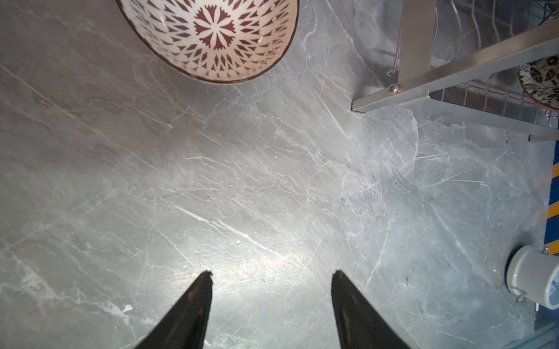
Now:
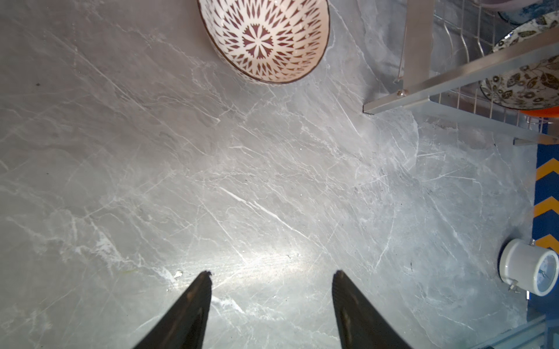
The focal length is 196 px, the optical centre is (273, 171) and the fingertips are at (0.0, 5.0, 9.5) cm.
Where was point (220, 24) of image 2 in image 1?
[159, 6]
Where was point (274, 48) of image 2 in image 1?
[236, 35]
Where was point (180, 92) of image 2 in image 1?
[120, 93]
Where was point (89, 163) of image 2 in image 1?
[4, 186]
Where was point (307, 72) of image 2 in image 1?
[270, 66]
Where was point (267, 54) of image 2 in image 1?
[228, 44]
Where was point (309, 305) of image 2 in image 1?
[287, 331]
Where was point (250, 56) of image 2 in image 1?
[205, 47]
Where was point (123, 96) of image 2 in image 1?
[43, 101]
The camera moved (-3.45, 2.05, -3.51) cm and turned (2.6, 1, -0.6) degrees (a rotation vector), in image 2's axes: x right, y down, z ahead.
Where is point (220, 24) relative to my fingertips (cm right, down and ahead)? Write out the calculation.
In image 1: (159, 6)
Lens distortion: small
Without the rotation = (159, 6) rotated by (-2.6, -1, 0.6) degrees = (160, 18)
Disparity in x = 160 - 220 = -60 px
Pixels from centre = 160 - 273 = -113 px
Depth = (focal length · move right - pixels from centre · move ahead) / disparity = (196 · (-3.45) - (-113) · (-3.51)) / (-60) = (-676.2 - 396.63) / (-60) = -1072.83 / (-60) = 17.9 cm
Right of the camera ≈ -4.8 cm
Down from the camera ≈ -12.6 cm
Offset = (right, down, depth) - fingertips = (-4.8, -12.6, 17.9) - (0.0, 5.0, 9.5) = (-4.8, -17.6, 8.4) cm
Would the fingertips close on that exact spot? no
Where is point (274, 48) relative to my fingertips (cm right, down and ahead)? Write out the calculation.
In image 1: (236, 35)
Lens distortion: small
Without the rotation = (236, 35) rotated by (-2.6, -1, 0.6) degrees = (235, 47)
Disparity in x = 235 - 274 = -39 px
Pixels from centre = 235 - 273 = -38 px
Depth = (focal length · move right - pixels from centre · move ahead) / disparity = (196 · (-3.45) - (-38) · (-3.51)) / (-39) = (-676.2 - 133.38) / (-39) = -809.58 / (-39) = 20.8 cm
Right of the camera ≈ 0.1 cm
Down from the camera ≈ -12.3 cm
Offset = (right, down, depth) - fingertips = (0.1, -12.3, 20.8) - (0.0, 5.0, 9.5) = (0.1, -17.3, 11.3) cm
Would the fingertips close on that exact spot? no
